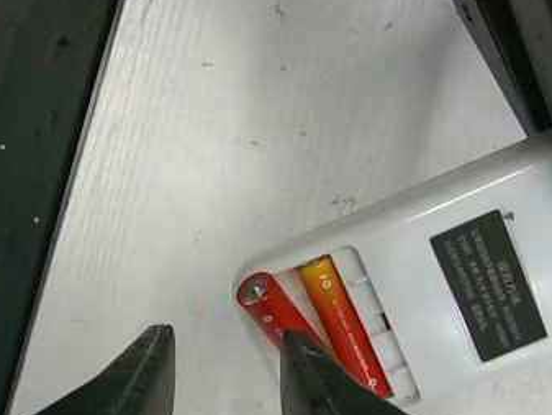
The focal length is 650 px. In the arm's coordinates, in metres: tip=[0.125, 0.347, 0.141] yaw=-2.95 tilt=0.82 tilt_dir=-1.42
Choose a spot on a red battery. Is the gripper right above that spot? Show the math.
Red battery: at (267, 304)
Where the gripper would land: (216, 291)
Gap right in the picture ≈ 0.011 m
Gap up in the picture ≈ 0.008 m (as if seen from straight overhead; perspective puts the point's pixel below the landing spot)
Picture right, in the arm's axes = (cos(yaw), sin(yaw)) = (cos(-2.95), sin(-2.95)) = (-0.982, -0.190)
Picture up, in the arm's axes = (-sin(yaw), cos(yaw)) = (0.190, -0.982)
Move = gap right × picture right + gap up × picture up = 0.011 × (-0.982, -0.190) + 0.008 × (0.190, -0.982) = (-0.009, -0.010) m
Goal = tip + move = (0.125, 0.347) + (-0.009, -0.010) = (0.116, 0.337) m
Distance to move = √((-0.009)² + (-0.010)²) = 0.013 m
Lined up (within 0.02 m)? 0.013 < 0.02, so yes
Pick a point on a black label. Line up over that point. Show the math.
Black label: at (475, 251)
Where the gripper would land: (216, 291)
Gap right in the picture ≈ 0.059 m
Gap up in the picture ≈ 0.022 m
Picture right, in the arm's axes = (cos(yaw), sin(yaw)) = (cos(-2.95), sin(-2.95)) = (-0.982, -0.190)
Picture up, in the arm's axes = (-sin(yaw), cos(yaw)) = (0.190, -0.982)
Move = gap right × picture right + gap up × picture up = 0.059 × (-0.982, -0.190) + 0.022 × (0.190, -0.982) = (-0.054, -0.033) m
Goal = tip + move = (0.125, 0.347) + (-0.054, -0.033) = (0.071, 0.314) m
Distance to move = √((-0.054)² + (-0.033)²) = 0.063 m
Lined up before moving (within 0.02 m)? 0.063 ≥ 0.02, so no
